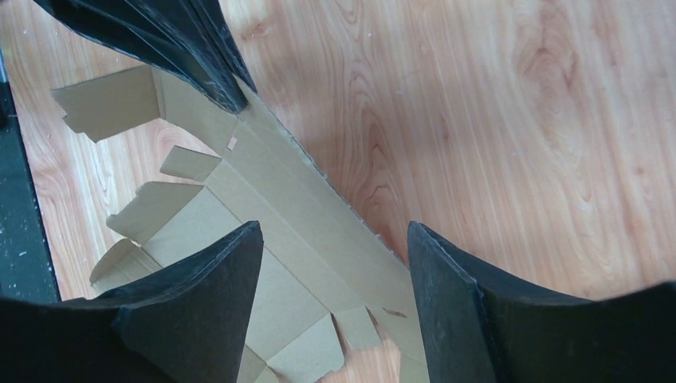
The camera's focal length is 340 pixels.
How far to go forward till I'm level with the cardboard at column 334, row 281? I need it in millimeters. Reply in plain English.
The gripper's remaining advance to be level with the cardboard at column 334, row 281 is 66 mm.

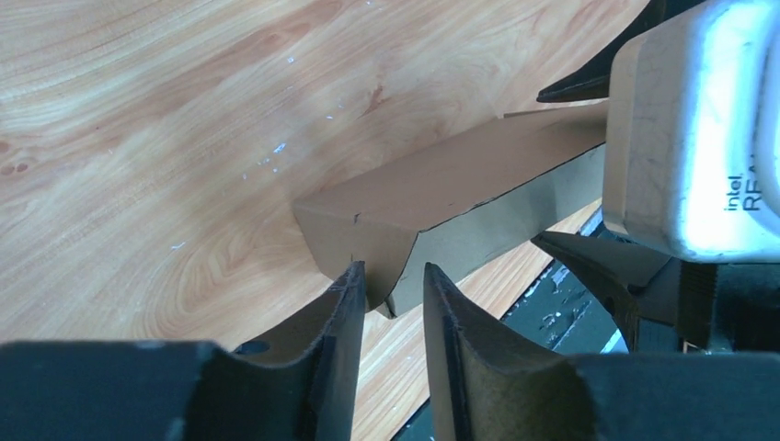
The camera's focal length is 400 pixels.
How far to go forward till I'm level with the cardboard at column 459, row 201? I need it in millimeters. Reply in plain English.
The gripper's remaining advance to be level with the cardboard at column 459, row 201 is 35 mm.

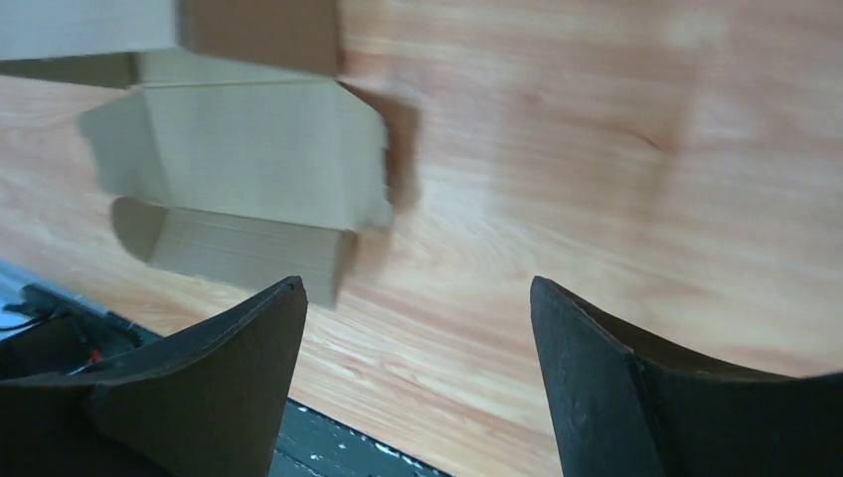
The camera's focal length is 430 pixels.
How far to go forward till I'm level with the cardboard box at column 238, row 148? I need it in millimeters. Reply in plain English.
The gripper's remaining advance to be level with the cardboard box at column 238, row 148 is 147 mm.

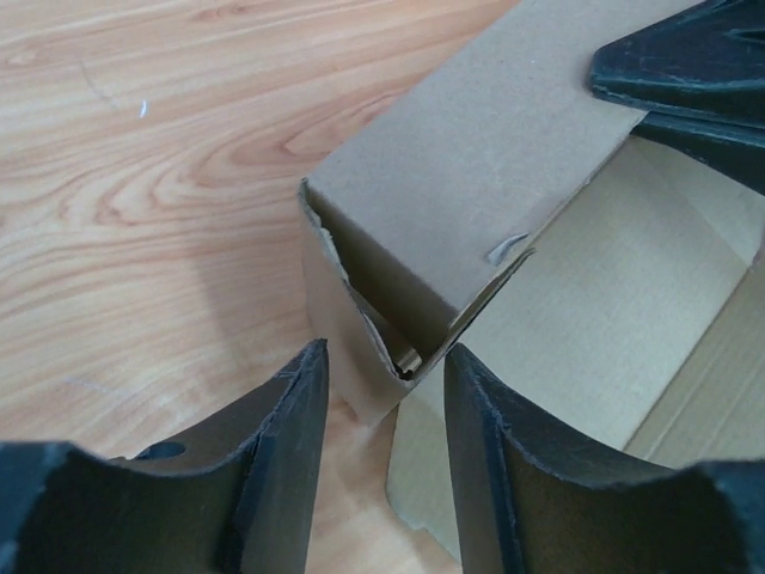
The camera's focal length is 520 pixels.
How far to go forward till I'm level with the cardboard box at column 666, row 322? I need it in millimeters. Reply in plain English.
The gripper's remaining advance to be level with the cardboard box at column 666, row 322 is 61 mm.

